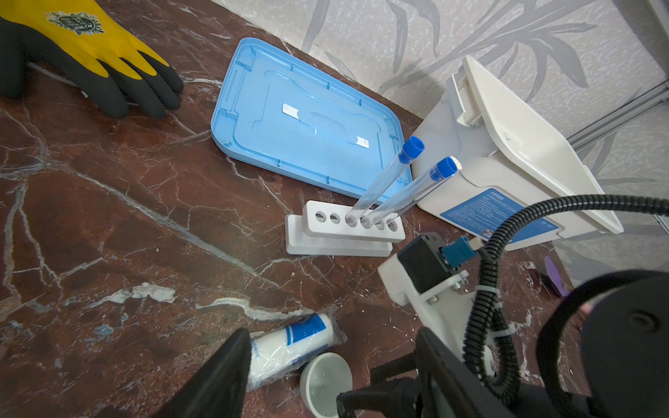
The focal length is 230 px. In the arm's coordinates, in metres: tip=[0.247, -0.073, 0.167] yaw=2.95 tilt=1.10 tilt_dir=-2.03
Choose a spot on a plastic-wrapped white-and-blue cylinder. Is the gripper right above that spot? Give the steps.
Plastic-wrapped white-and-blue cylinder: pixel (293, 341)
Going straight down, the gripper lands at: (246, 358)
Offset right in the picture ~ 0.032 m
Offset up in the picture ~ 0.012 m
Picture right, in the arm's axes = (cos(yaw), sin(yaw)) = (cos(2.95), sin(2.95)) = (-0.982, 0.190)
Picture up, in the arm's axes = (-sin(yaw), cos(yaw)) = (-0.190, -0.982)
Move = offset right * picture right + offset up * picture up = 0.032 * (-0.982, 0.190) + 0.012 * (-0.190, -0.982) = (-0.034, -0.006) m
Target = tip + move = (0.247, -0.073) + (-0.034, -0.006) = (0.213, -0.079) m
Distance to move = sqrt((-0.034)**2 + (-0.006)**2) = 0.035 m
Lined up (within 0.02 m)? 0.035 >= 0.02, so no
